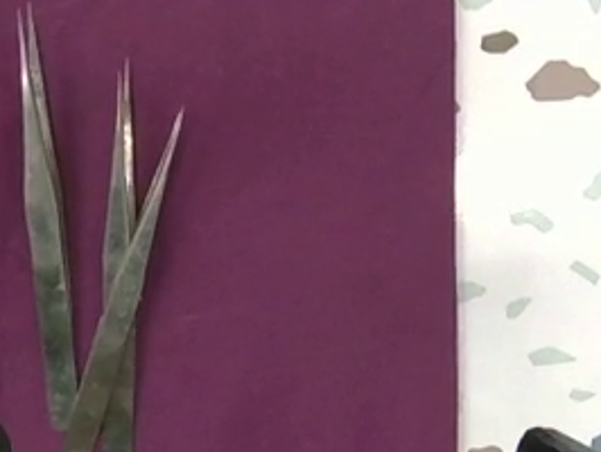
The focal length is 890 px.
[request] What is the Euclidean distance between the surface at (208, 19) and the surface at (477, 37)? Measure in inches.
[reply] Looks like 3.0 in.
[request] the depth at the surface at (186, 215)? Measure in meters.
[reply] Around 0.268 m.
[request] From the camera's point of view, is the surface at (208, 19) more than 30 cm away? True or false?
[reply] false
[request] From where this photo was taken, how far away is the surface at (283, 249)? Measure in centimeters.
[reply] The depth is 27.3 cm.
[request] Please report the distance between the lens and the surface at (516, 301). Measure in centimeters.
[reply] Approximately 28.5 cm.
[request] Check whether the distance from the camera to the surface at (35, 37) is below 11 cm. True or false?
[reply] false
